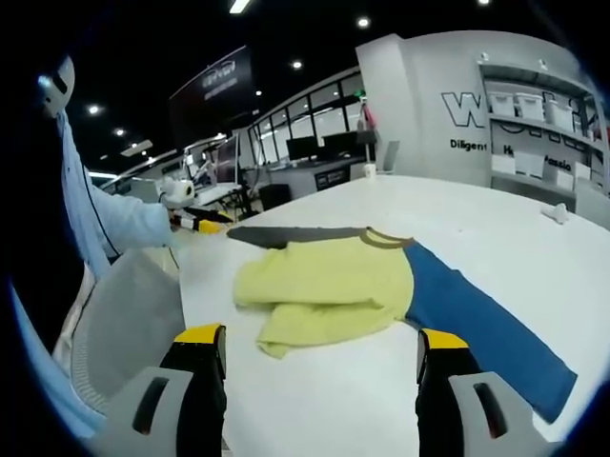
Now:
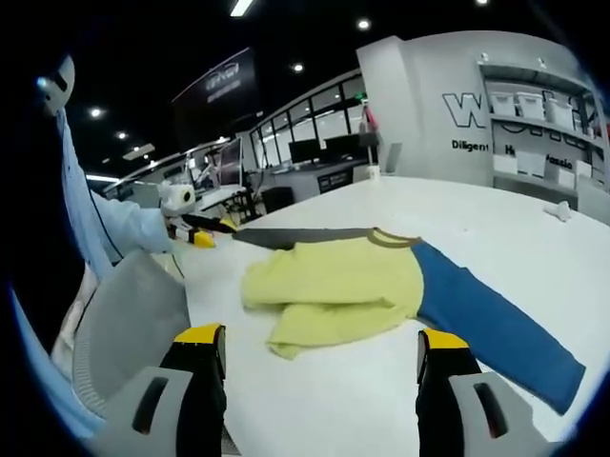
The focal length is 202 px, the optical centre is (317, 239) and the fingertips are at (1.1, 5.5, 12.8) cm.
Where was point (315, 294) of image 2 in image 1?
[307, 294]
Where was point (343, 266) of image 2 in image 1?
[335, 266]
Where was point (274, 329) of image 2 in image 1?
[264, 328]
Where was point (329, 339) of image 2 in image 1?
[316, 339]
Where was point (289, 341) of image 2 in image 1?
[279, 340]
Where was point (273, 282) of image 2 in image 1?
[265, 281]
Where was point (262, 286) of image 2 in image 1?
[255, 284]
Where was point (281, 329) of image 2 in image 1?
[271, 328]
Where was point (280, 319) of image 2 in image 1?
[270, 318]
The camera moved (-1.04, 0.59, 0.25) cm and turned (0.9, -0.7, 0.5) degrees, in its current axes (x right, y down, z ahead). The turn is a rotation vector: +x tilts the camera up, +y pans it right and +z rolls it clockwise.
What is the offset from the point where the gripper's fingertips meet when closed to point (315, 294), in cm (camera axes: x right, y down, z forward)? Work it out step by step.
Same point in image 1: (307, 294)
Lens distortion: small
Without the rotation = (307, 294) rotated by (-0.9, 0.7, -0.5) degrees = (310, 297)
Disparity in x = 310 - 315 = -5 px, too small to triangulate
Estimated depth ≈ 29.5 cm
Right of the camera ≈ -0.4 cm
Down from the camera ≈ 8.3 cm
From the fingertips = (right, down, depth) - fingertips = (-0.4, 8.3, 29.5) - (1.1, 5.5, 12.8) = (-1.5, 2.8, 16.7) cm
Between the fingers? no
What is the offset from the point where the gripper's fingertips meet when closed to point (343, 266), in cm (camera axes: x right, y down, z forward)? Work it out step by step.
Same point in image 1: (335, 266)
Lens distortion: small
Without the rotation = (335, 266) rotated by (-0.9, 0.7, -0.5) degrees = (338, 269)
Disparity in x = 338 - 343 = -5 px, too small to triangulate
Estimated depth ≈ 38.3 cm
Right of the camera = (x - centre x) · depth / focal length = (343 - 317) · 38.3 / 202 = 4.9 cm
Down from the camera = (y - centre y) · depth / focal length = (266 - 239) · 38.3 / 202 = 5.1 cm
From the fingertips = (right, down, depth) - fingertips = (4.9, 5.1, 38.3) - (1.1, 5.5, 12.8) = (3.8, -0.4, 25.5) cm
Between the fingers? no
